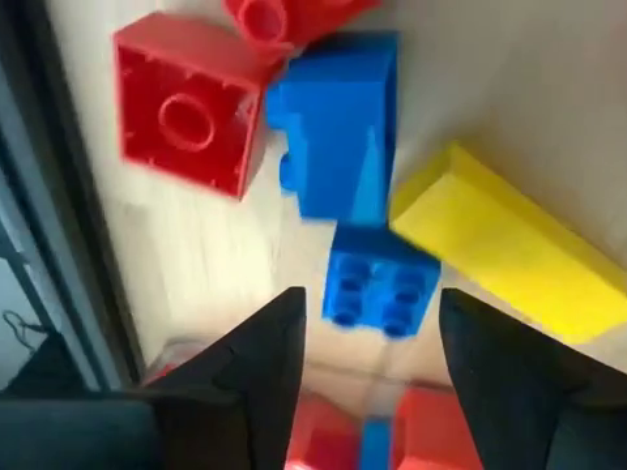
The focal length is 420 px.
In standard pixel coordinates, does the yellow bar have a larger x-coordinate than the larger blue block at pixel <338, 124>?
Yes
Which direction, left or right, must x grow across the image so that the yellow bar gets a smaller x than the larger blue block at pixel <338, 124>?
Left
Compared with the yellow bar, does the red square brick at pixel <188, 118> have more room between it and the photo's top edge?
No
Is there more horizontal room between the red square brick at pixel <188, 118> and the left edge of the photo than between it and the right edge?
No
